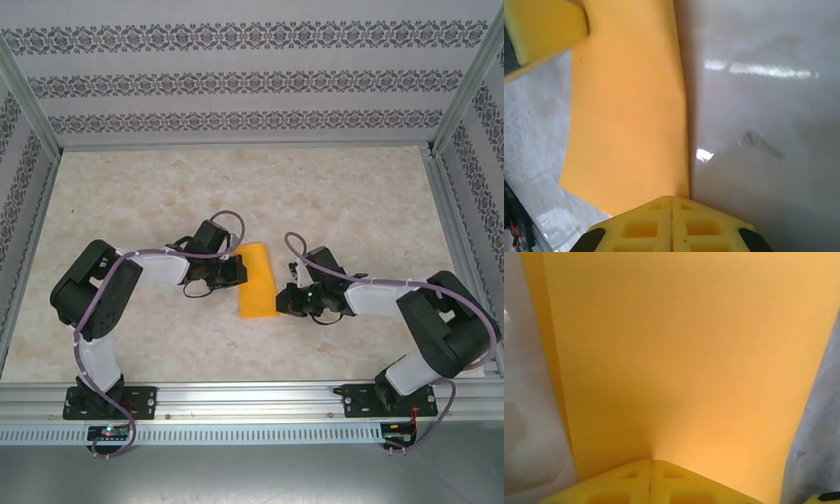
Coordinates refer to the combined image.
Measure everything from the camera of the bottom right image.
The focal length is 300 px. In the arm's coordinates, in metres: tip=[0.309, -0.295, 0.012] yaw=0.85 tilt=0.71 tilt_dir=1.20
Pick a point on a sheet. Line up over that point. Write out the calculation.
Sheet: at (697, 334)
Where the gripper would land: (649, 474)
Offset right in the image ~ 0.018 m
Offset up in the image ~ 0.043 m
Image right, in the arm's axes = (cos(yaw), sin(yaw)) = (cos(0.85), sin(0.85)) = (0.660, 0.751)
Image up, in the arm's axes = (-sin(yaw), cos(yaw)) = (-0.751, 0.660)
Move = offset right * image right + offset up * image up = 0.018 * (0.660, 0.751) + 0.043 * (-0.751, 0.660) = (-0.020, 0.042) m
New position = tip + move = (0.309, -0.295) + (-0.020, 0.042) = (0.289, -0.253) m
Distance to move = sqrt((-0.020)**2 + 0.042**2) = 0.047 m
Lined up before the move (within 0.02 m)? 0.047 >= 0.02, so no
